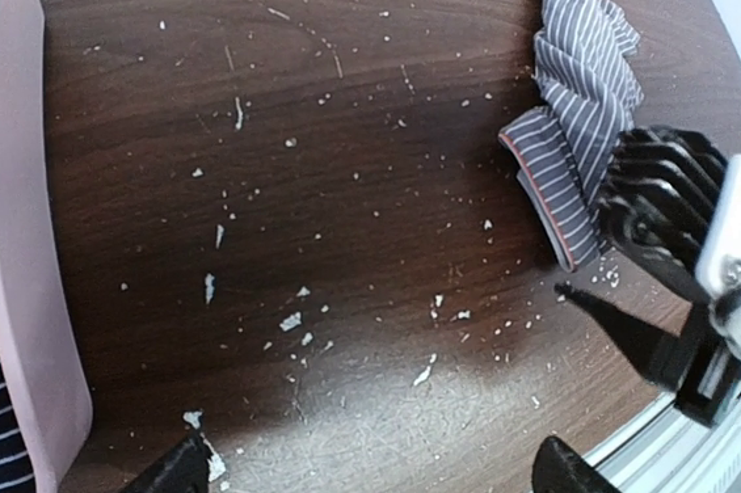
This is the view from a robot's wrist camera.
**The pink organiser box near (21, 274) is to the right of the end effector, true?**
No.

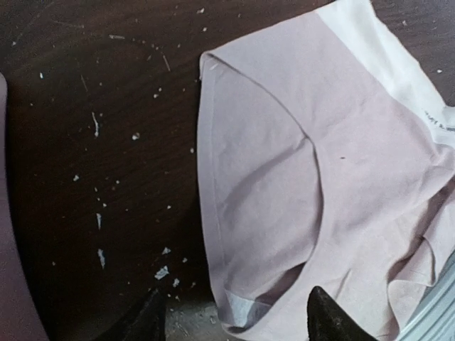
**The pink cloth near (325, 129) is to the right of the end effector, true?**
Yes.

